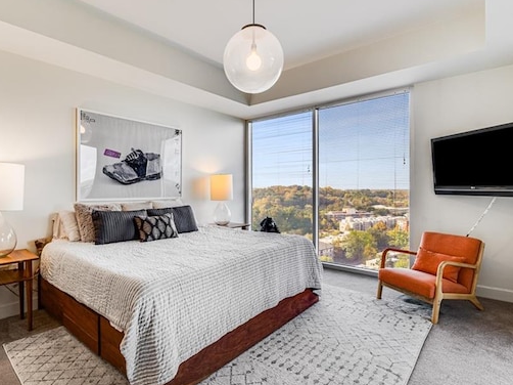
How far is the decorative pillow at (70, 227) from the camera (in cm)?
309.2
